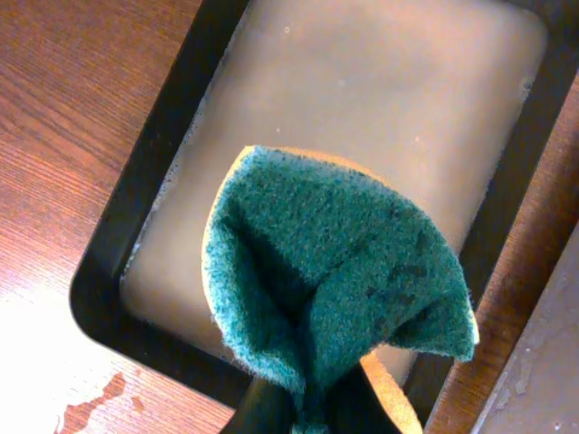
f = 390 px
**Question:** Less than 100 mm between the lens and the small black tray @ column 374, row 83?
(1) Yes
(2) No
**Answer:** 2

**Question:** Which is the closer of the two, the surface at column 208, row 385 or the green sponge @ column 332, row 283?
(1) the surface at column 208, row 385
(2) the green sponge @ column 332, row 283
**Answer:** 2

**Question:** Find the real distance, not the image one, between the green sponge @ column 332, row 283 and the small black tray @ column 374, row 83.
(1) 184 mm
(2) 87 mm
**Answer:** 1

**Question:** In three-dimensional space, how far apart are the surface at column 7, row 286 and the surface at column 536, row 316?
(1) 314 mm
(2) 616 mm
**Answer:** 1

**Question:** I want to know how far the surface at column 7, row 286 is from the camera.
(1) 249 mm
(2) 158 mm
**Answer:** 1

